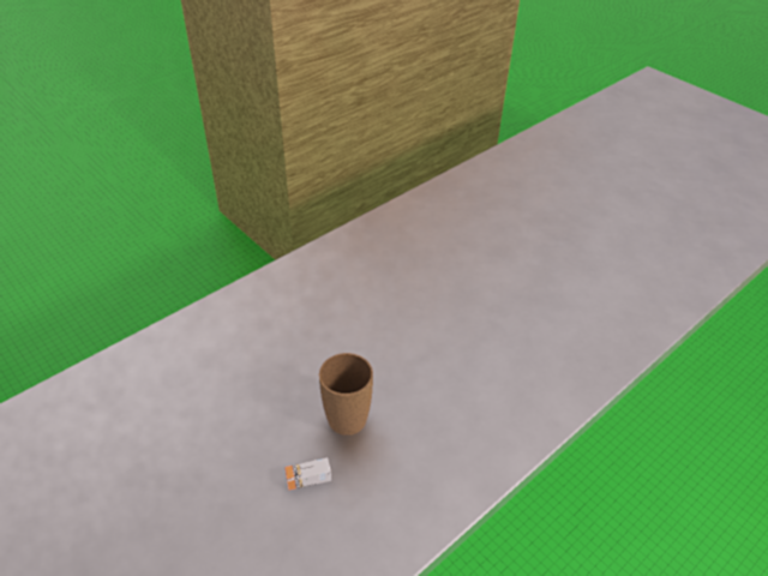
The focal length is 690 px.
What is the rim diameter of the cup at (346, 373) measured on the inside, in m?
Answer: Approx. 0.063 meters
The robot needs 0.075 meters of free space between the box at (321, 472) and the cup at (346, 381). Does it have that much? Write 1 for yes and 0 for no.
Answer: 0
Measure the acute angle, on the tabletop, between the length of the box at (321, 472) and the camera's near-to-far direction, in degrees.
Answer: Approx. 74 deg
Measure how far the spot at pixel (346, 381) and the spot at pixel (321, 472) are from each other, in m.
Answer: Approx. 0.129 meters
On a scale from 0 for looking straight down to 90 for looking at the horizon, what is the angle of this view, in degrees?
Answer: Approx. 46 deg
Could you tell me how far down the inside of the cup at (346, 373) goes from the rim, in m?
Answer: Approx. 0.093 meters
